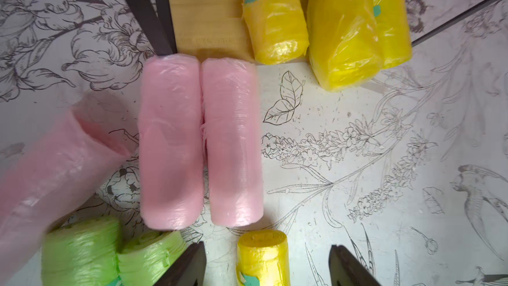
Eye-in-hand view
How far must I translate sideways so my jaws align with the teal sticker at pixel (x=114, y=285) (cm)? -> I'd say 12 cm left.
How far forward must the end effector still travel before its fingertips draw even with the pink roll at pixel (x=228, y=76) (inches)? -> Roughly 5 in ahead of the tips.
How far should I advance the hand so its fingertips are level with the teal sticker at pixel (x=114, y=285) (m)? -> Approx. 0.03 m.
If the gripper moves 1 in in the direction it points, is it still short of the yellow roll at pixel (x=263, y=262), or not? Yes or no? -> yes
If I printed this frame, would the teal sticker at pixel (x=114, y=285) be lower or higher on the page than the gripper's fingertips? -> In the frame, the teal sticker at pixel (x=114, y=285) appears lower than the gripper's fingertips.
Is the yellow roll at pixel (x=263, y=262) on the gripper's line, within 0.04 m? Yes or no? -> no
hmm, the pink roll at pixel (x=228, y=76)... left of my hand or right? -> My answer: left.
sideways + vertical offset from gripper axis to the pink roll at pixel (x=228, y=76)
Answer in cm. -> It's 3 cm left and 6 cm up.
